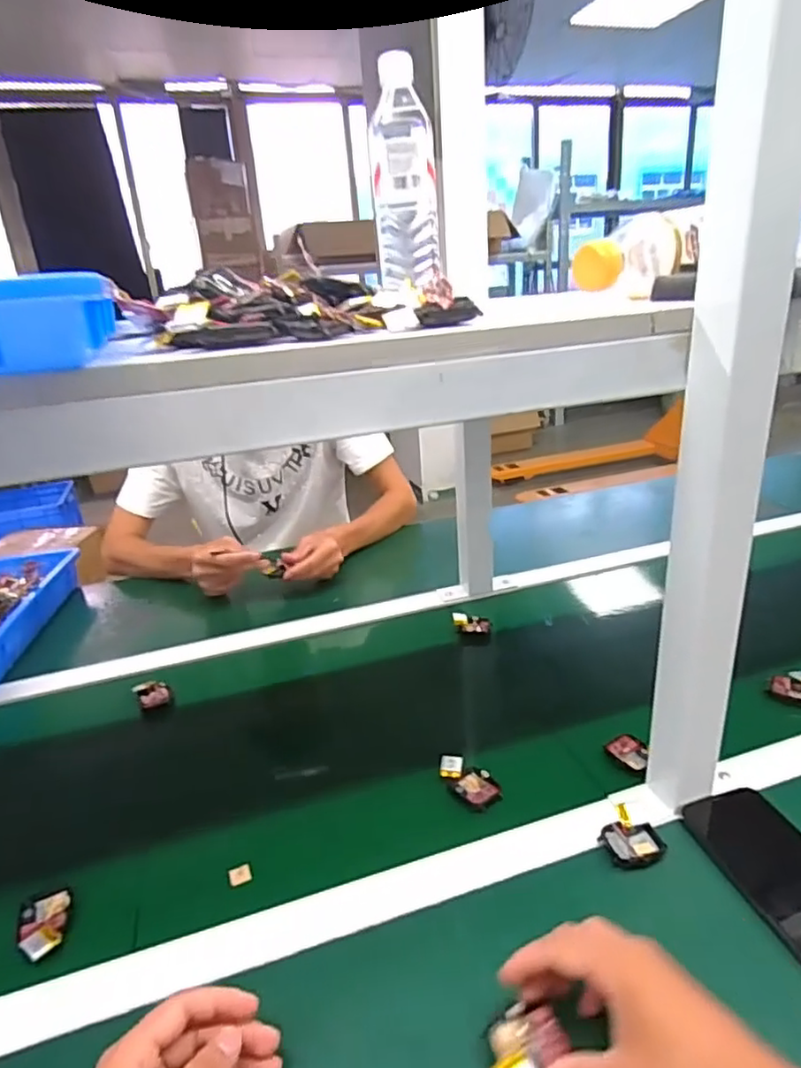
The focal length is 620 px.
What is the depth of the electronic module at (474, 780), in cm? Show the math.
Opposite edges: (440, 759), (501, 798)
Real size ≈ 6.9 cm
Size in the image = √((501 - 440)² + (798 - 759)²) = 72 px
Distance from the camera = focal length · real size / size in the image = 620 · 6.9 / 72 = 59.4 cm
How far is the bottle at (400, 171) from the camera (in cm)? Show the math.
Opposite edges: (394, 49), (411, 288)
Real size ≈ 22.9 cm
Size in the image = √((411 - 394)² + (288 - 49)²) = 240 px
Distance from the camera = focal length · real size / size in the image = 620 · 22.9 / 240 = 59.2 cm
